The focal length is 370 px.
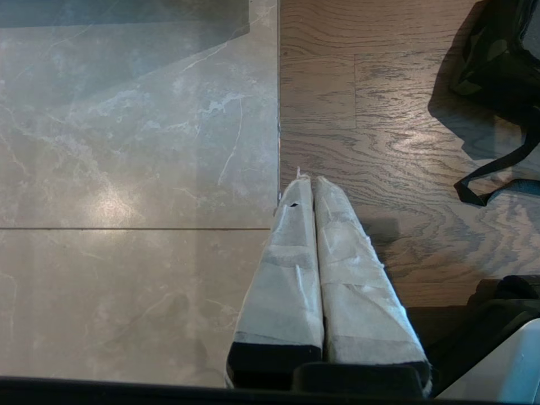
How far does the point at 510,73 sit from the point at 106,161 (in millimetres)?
641

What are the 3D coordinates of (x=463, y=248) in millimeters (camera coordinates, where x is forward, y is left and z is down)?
(575, -317, 75)

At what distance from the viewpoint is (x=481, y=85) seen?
54.6cm

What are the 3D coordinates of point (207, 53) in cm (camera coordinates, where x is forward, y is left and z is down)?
(62.8, 10.7, -25.8)

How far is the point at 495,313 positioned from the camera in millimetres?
367

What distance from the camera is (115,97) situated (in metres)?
0.634

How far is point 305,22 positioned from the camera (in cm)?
61.7

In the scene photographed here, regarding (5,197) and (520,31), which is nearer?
(520,31)

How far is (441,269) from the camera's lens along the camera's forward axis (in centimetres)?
57.7

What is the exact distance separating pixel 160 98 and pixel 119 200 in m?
0.190

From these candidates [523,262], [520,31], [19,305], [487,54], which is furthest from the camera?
[19,305]

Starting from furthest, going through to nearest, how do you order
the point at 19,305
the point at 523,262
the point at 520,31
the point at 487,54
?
1. the point at 19,305
2. the point at 523,262
3. the point at 487,54
4. the point at 520,31

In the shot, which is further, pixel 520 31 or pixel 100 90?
pixel 100 90

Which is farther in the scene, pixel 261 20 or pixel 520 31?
pixel 261 20

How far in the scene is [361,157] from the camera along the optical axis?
1.958ft

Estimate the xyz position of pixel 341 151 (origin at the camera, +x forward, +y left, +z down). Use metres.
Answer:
(0.600, -0.121, -0.084)

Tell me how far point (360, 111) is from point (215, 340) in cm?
45.1

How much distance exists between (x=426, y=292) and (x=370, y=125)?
28.9cm

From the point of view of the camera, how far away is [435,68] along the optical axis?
0.594 meters

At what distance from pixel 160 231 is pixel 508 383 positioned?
1.683 ft

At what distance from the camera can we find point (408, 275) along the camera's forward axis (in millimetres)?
581

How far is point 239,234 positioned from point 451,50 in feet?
1.542

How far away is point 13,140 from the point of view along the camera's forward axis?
2.112 feet
